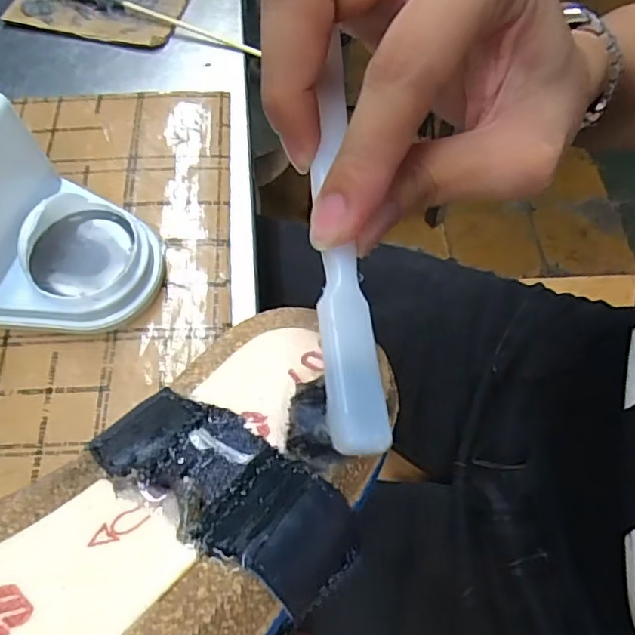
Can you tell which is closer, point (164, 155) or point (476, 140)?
point (476, 140)

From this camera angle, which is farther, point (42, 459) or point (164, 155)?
point (164, 155)

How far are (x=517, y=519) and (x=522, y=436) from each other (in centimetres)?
5.0

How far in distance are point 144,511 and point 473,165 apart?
0.117 metres

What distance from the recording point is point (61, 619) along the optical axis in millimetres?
94

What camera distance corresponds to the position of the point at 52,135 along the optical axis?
1.311ft

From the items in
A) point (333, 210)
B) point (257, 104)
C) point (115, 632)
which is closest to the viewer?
point (115, 632)

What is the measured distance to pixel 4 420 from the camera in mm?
316

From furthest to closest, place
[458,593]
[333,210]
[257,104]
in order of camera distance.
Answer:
[257,104], [458,593], [333,210]

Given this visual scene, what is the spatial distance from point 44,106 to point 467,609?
0.465 meters

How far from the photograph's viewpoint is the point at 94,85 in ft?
1.419

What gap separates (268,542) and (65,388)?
250mm

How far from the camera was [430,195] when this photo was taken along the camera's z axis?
0.505ft

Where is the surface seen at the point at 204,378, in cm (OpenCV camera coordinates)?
(-3.1, 1.5, 15.1)

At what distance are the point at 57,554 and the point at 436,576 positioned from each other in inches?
13.76

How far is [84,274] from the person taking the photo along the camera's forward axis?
0.330 meters

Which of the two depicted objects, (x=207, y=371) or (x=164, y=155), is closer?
(x=207, y=371)

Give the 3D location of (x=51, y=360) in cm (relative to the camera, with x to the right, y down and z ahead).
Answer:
(-15.7, 2.4, 32.9)

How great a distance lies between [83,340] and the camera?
336 mm

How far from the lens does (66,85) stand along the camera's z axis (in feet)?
1.417

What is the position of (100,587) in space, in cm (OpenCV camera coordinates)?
(-3.8, 4.6, 10.0)

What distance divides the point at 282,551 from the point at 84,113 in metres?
0.398

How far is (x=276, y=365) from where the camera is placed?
0.153 meters
